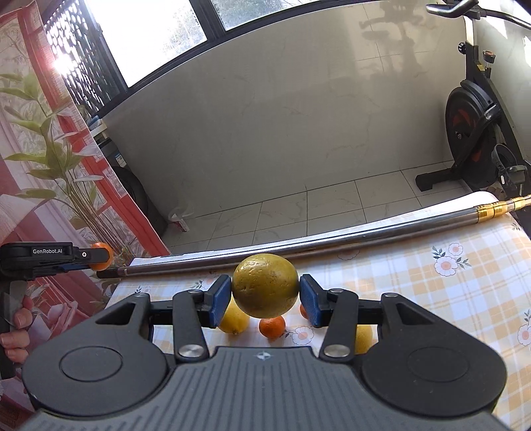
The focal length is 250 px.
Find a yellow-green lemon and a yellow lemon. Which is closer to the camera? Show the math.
Yellow-green lemon: pixel (265, 285), depth ≈ 11.4 cm
Yellow lemon: pixel (234, 319), depth ≈ 33.2 cm
Compare the depths: 11.4 < 33.2
Closer: yellow-green lemon
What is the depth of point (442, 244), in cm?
32.1
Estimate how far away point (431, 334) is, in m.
0.054
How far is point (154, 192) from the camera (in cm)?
168.4
